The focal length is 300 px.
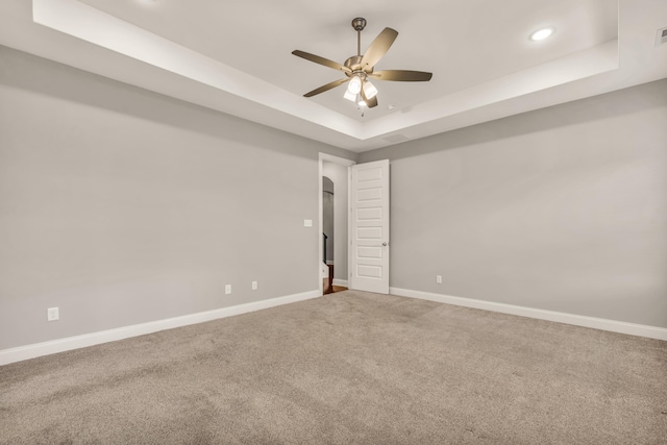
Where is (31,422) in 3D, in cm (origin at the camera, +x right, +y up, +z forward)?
(-182, -121, 180)

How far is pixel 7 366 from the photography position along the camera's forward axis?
2.55 meters

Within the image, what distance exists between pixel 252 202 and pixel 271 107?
1363mm

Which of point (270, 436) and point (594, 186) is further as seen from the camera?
point (594, 186)

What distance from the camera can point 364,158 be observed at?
6211 mm

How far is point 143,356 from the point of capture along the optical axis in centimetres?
276

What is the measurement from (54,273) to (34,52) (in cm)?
207

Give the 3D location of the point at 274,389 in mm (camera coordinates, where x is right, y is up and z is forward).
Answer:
(-437, -1238, 2213)

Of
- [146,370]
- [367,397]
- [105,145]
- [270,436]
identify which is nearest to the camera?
[270,436]

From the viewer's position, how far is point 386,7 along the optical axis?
258 cm

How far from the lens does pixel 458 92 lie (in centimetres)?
412

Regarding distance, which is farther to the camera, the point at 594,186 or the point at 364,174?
the point at 364,174

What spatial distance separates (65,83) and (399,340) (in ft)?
14.1

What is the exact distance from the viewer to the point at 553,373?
2.48 meters

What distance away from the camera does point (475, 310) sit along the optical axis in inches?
175

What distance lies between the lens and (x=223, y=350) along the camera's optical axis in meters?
2.92

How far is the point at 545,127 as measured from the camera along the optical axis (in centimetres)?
398

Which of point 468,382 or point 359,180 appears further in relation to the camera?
point 359,180

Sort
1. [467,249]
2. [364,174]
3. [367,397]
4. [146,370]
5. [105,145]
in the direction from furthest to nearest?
[364,174]
[467,249]
[105,145]
[146,370]
[367,397]

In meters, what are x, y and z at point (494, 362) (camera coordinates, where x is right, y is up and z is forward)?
(1.45, -1.26, 2.69)

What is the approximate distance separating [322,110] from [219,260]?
8.78ft

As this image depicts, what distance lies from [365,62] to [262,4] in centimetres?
102

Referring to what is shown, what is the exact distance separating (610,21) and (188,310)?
5341 millimetres
